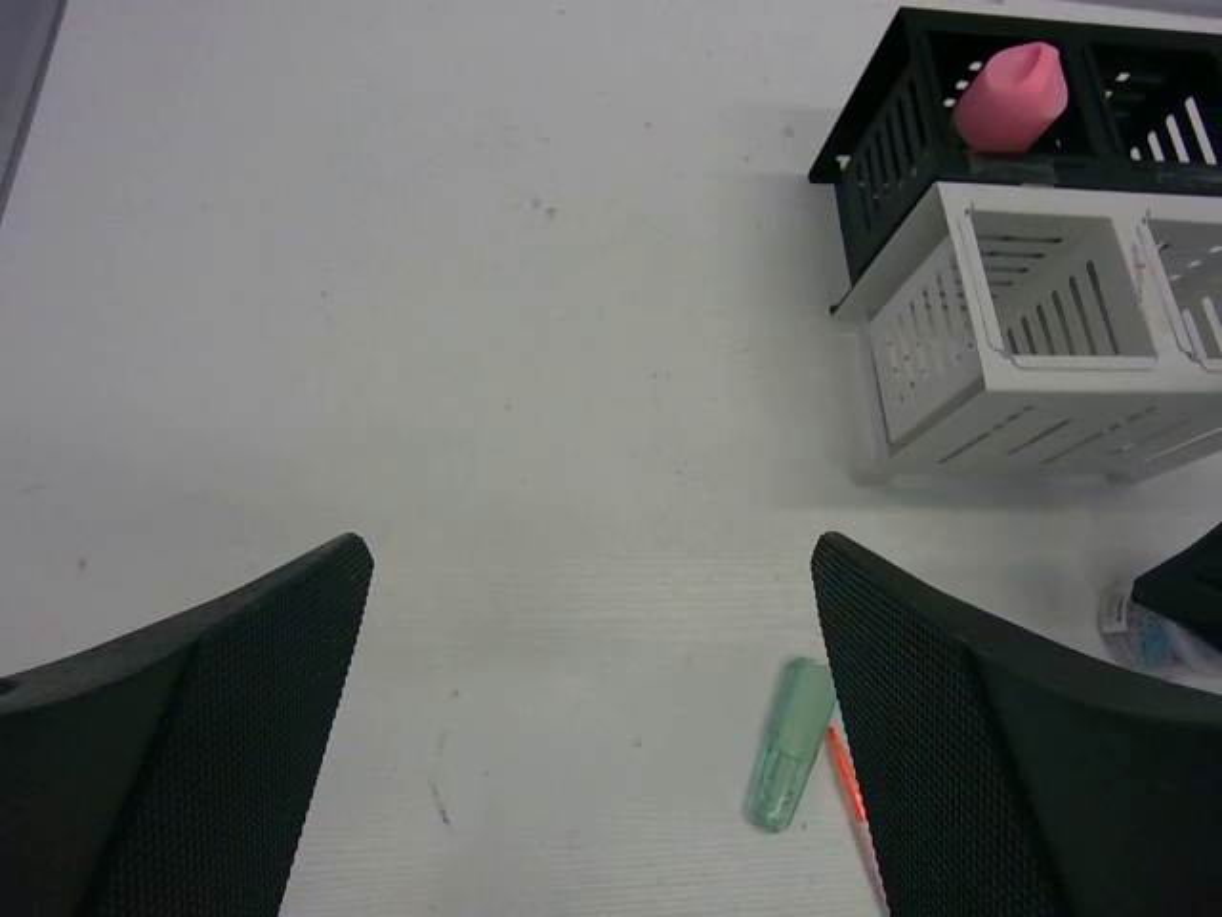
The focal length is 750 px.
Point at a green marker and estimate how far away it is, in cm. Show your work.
Pixel: (791, 746)
Opposite edges: (764, 830), (817, 661)
Apparent size = √((817 − 764)² + (830 − 661)²) = 177 px
True size ≈ 8.5 cm
Depth = focal length × true size / apparent size = 750 × 8.5 / 177 = 36.0 cm
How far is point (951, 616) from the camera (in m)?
0.101
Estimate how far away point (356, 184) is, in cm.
44.8
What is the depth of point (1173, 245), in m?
0.369
